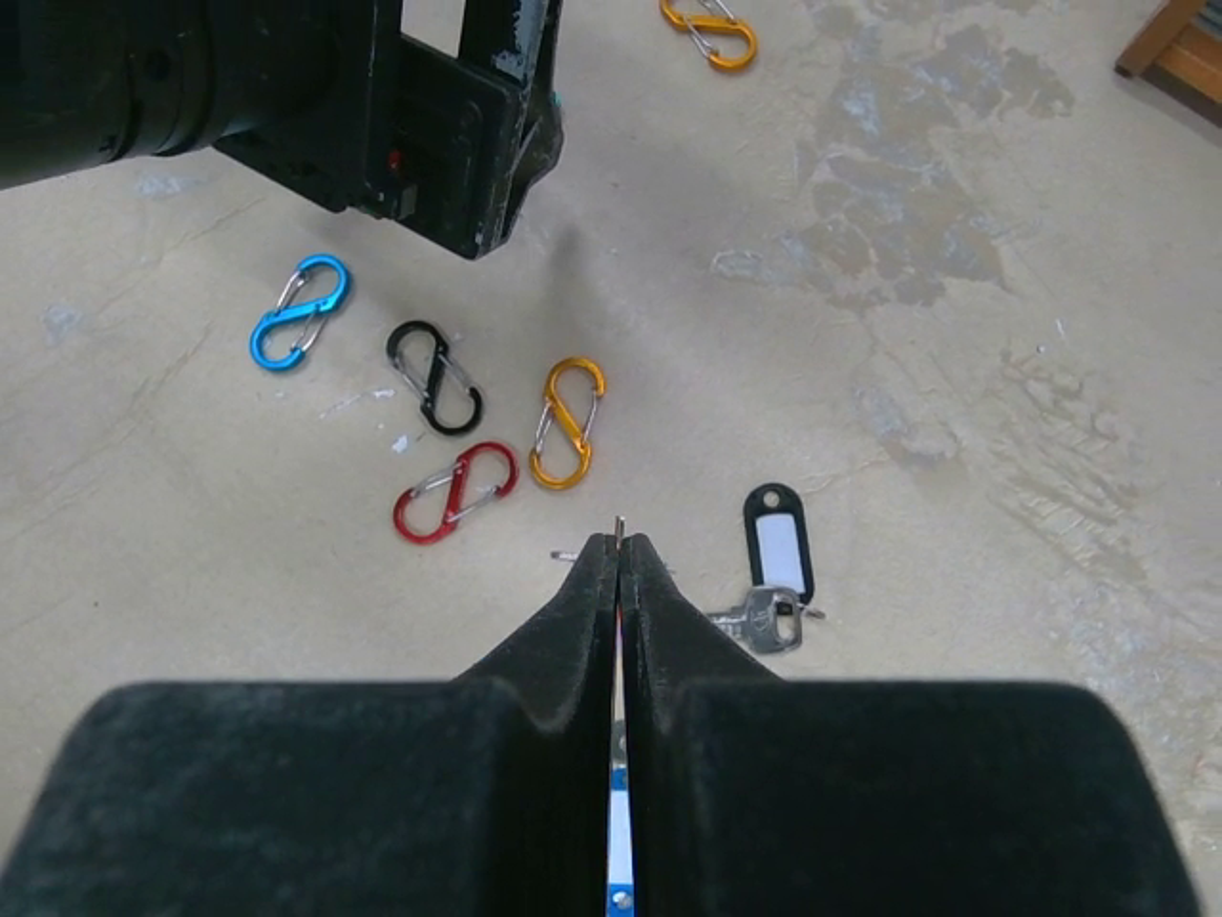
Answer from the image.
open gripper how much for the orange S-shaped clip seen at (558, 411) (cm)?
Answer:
About 1.9 centimetres, judging by the image.
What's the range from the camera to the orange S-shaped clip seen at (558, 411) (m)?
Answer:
Roughly 0.285 metres from the viewpoint.
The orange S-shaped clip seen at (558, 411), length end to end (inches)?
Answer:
About 2.0 inches.
